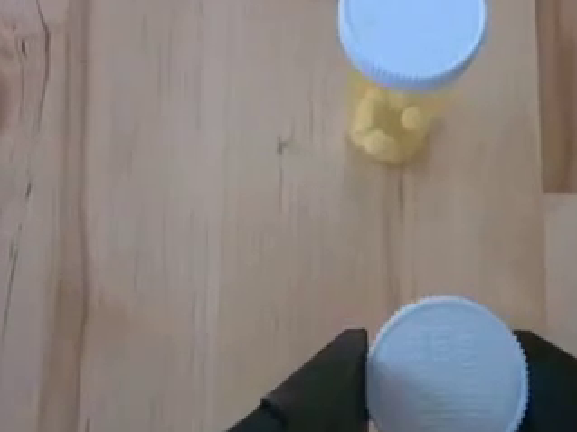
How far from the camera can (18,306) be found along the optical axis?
0.163m

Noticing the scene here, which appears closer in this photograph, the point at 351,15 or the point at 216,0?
the point at 351,15

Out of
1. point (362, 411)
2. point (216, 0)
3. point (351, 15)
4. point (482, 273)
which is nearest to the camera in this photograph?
point (362, 411)

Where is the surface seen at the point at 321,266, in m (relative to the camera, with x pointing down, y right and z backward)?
(0.014, 0.009, -0.158)

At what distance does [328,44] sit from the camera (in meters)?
0.170

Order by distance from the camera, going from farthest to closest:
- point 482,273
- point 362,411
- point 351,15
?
point 482,273 > point 351,15 > point 362,411

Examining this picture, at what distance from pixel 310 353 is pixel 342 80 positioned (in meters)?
0.076

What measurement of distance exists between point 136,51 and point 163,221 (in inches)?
1.91

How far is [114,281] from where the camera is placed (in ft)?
0.533

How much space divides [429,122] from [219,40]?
63mm

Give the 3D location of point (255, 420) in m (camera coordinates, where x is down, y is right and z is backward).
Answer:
(0.024, -0.004, -0.070)

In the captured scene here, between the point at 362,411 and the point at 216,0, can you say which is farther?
the point at 216,0

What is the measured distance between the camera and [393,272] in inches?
6.14

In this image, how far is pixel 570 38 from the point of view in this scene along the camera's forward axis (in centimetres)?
16.4

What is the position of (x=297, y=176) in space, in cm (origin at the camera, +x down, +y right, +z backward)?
(-1.1, 0.3, -16.3)

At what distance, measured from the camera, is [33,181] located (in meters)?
0.170

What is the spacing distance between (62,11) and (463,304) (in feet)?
0.472

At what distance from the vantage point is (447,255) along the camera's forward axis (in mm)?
155

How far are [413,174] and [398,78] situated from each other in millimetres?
60

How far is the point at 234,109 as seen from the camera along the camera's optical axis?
16.9 cm

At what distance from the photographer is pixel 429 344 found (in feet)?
0.292

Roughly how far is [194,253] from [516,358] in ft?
0.319

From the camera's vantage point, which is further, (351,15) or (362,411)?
(351,15)
